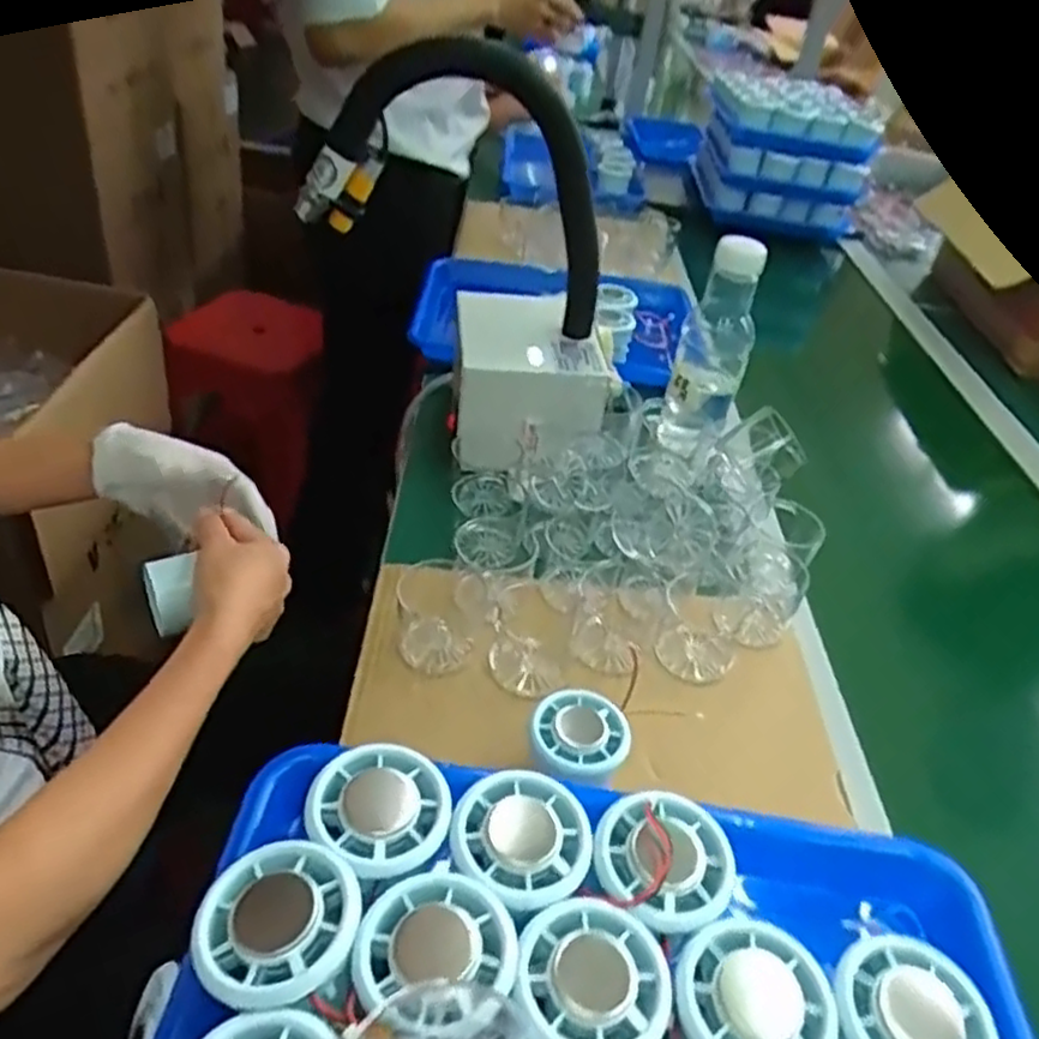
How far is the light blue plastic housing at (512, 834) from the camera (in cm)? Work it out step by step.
Edges: (517, 769), (517, 918)
Actual size ≈ 6.0 cm
Size in the image = 918 - 769 = 149 px
Focal length ≈ 830 px
Distance = focal length × actual size / size in the image = 830 × 6.0 / 149 = 33.4 cm
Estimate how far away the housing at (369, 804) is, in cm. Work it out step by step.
Edges: (303, 812), (451, 812)
Actual size ≈ 6.0 cm
Size in the image = 451 - 303 = 148 px
Distance = focal length × actual size / size in the image = 830 × 6.0 / 148 = 33.6 cm
